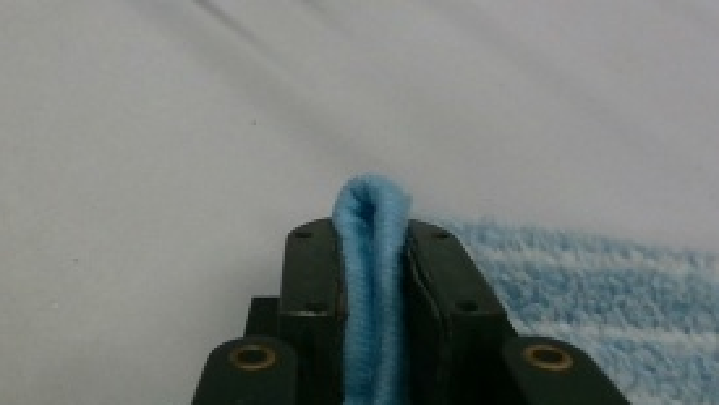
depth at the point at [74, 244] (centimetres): 11.4
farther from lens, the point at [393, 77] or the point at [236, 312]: point at [393, 77]
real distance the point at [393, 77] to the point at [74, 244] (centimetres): 9.0
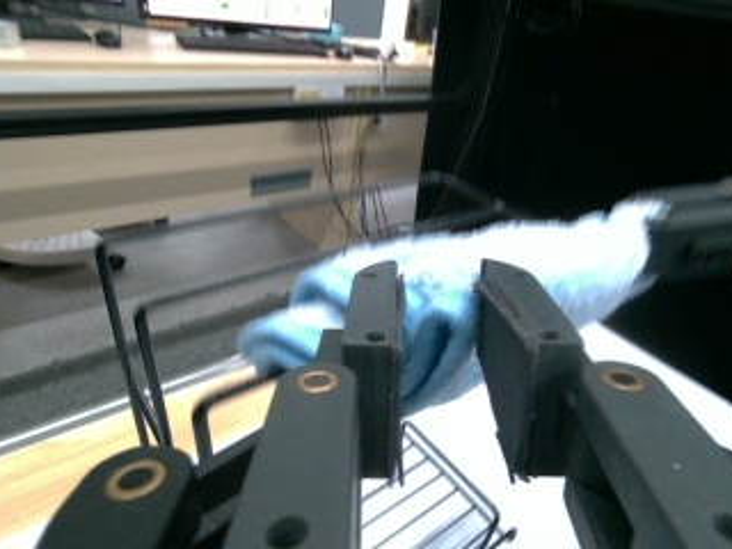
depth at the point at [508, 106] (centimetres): 144.7
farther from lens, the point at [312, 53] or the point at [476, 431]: point at [312, 53]
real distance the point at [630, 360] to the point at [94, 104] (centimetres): 117.5
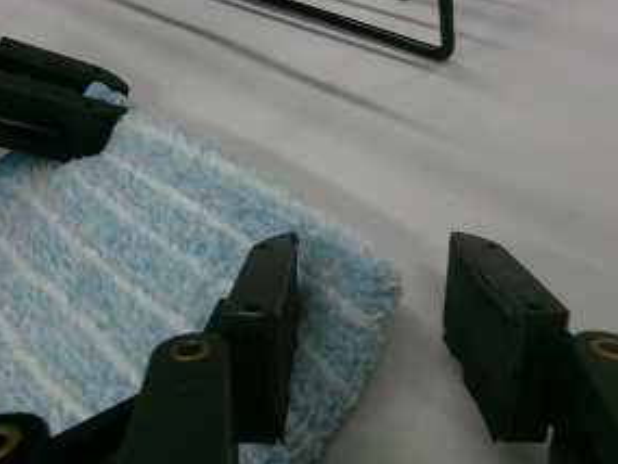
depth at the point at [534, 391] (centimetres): 7.0
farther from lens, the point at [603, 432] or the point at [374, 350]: point at [374, 350]
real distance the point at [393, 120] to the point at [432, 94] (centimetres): 1.5
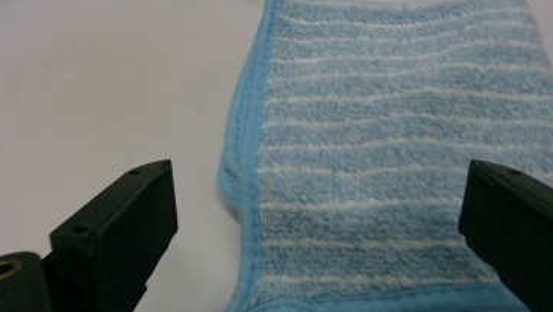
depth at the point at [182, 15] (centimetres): 24.9
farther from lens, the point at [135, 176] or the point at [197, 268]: point at [197, 268]
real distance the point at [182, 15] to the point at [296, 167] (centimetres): 17.8
